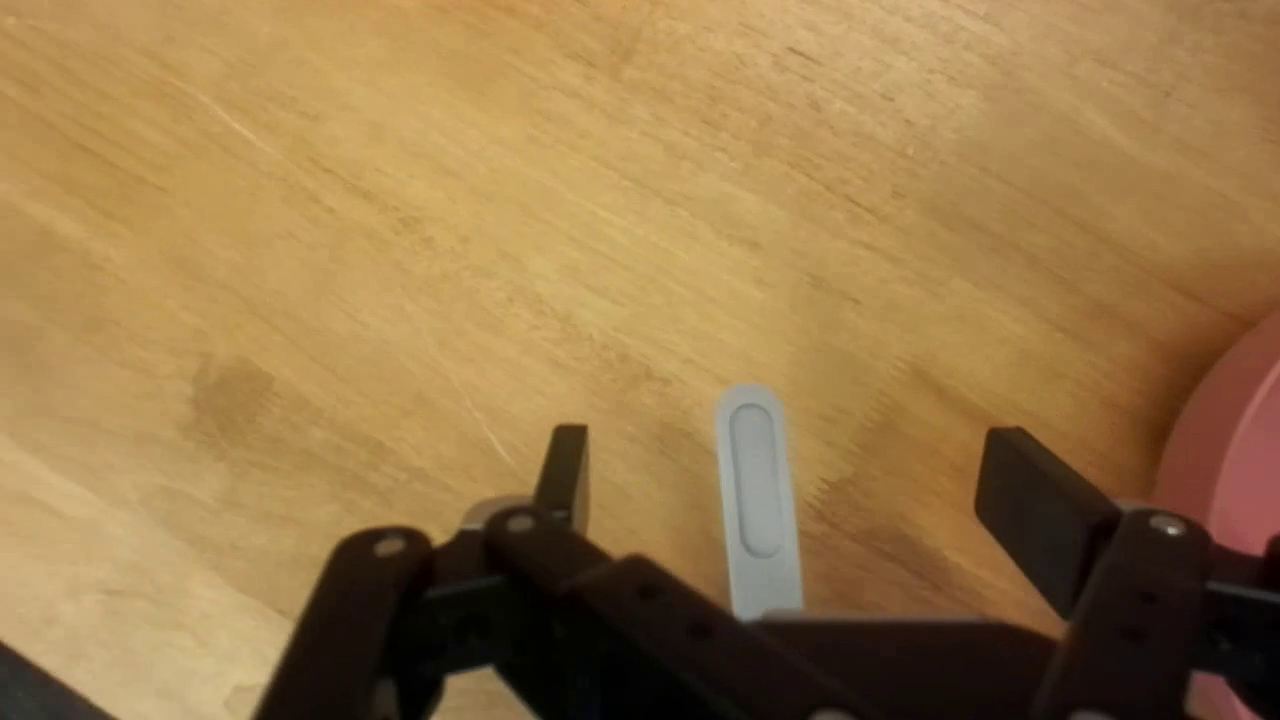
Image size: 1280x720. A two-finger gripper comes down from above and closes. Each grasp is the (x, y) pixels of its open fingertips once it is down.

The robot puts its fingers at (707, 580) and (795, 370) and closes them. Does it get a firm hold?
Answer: Yes

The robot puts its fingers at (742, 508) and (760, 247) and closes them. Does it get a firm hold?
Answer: No

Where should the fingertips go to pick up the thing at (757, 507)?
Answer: [[683, 480], [820, 468]]

